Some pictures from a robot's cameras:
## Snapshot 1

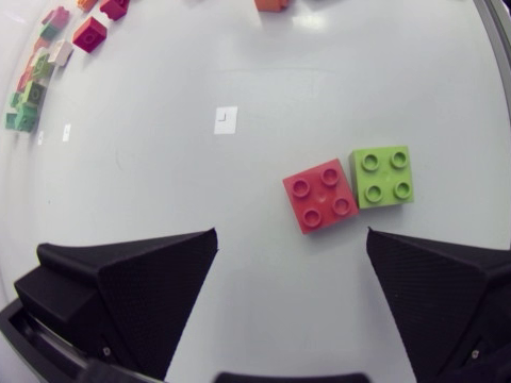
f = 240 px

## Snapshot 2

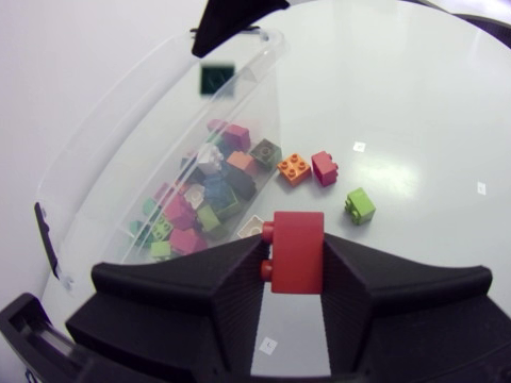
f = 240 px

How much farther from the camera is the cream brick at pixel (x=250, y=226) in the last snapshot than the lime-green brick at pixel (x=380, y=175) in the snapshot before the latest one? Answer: 15.1cm
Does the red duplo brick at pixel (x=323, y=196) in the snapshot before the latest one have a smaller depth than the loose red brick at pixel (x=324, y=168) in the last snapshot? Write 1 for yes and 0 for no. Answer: 1
